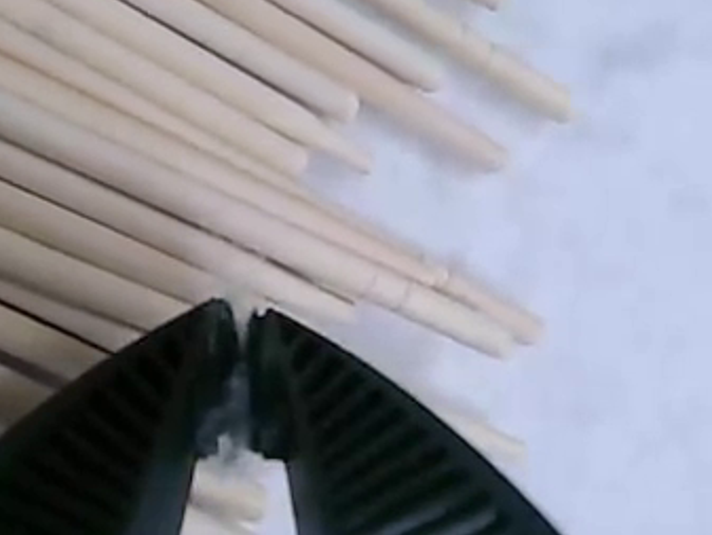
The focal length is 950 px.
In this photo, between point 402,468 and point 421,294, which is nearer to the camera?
point 402,468

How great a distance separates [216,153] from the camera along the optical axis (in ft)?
0.507

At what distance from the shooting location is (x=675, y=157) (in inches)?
7.77

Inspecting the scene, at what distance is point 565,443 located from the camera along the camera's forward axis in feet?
0.610

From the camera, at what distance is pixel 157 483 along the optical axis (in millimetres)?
104

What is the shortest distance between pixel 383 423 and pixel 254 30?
79mm

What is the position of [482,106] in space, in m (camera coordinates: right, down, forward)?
(0.024, -0.031, 0.182)

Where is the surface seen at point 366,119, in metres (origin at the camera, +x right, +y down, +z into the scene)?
(0.002, -0.027, 0.171)

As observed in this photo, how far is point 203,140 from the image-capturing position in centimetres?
15.4

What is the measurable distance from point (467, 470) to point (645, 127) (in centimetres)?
11.5

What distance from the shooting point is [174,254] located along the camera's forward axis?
5.89 inches

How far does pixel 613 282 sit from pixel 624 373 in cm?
1.8

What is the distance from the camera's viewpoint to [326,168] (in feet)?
0.550

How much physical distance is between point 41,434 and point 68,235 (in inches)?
1.79

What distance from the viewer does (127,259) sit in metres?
0.146

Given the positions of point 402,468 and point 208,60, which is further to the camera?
point 208,60

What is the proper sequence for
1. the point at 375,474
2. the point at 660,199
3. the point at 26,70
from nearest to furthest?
the point at 375,474 < the point at 26,70 < the point at 660,199

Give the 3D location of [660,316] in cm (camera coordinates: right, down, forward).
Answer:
(6.1, 1.0, 19.5)

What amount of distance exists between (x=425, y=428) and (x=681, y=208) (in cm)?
11.1

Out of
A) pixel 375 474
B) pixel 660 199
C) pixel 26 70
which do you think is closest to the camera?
pixel 375 474

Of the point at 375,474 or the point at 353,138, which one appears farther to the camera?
the point at 353,138

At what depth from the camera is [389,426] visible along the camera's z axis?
10.9cm
